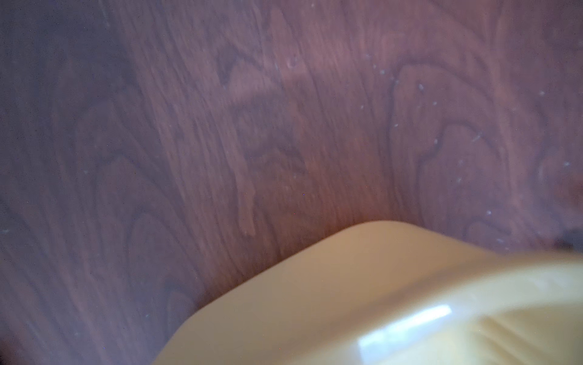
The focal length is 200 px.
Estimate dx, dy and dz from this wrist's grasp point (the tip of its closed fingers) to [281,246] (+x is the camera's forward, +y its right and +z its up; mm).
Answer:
(3, -4, 23)

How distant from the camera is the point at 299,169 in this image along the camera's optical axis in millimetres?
94

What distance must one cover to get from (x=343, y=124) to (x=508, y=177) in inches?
3.18

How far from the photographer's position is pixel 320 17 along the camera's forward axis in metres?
0.086

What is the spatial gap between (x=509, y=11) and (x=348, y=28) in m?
0.068

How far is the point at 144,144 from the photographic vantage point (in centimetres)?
9.2

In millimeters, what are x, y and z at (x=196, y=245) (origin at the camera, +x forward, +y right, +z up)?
(98, -44, -27)

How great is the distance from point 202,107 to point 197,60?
18mm

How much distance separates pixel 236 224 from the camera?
9.7cm

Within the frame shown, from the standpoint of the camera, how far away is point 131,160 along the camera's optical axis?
3.66 inches

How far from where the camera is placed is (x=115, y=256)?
9.9cm

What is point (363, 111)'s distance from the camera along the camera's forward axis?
0.298 feet

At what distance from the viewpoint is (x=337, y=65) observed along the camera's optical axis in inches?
3.49

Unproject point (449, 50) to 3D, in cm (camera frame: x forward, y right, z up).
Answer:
(8.8, 7.0, 5.4)

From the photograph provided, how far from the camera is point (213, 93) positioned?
9.0 centimetres

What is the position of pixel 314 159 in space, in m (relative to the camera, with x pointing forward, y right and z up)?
(0.093, 0.012, 0.011)

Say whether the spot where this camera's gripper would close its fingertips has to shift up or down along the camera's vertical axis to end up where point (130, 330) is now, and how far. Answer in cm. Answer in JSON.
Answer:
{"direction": "down", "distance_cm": 1.9}

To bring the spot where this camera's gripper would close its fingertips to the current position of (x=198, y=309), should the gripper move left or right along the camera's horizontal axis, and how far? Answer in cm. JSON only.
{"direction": "left", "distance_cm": 4.5}

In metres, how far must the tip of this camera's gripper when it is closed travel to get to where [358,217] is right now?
0.049

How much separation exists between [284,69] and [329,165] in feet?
0.145

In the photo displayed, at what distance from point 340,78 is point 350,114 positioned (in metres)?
0.015

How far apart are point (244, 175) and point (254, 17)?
6.3cm
